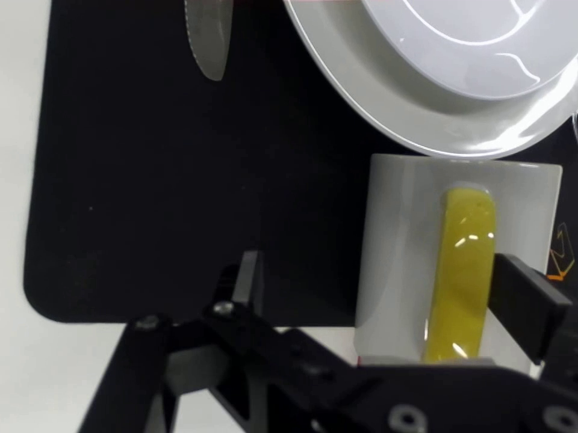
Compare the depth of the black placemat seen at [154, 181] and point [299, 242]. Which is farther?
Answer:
point [299, 242]
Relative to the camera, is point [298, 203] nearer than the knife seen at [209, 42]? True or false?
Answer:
false
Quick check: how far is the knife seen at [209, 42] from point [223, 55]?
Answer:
8 mm
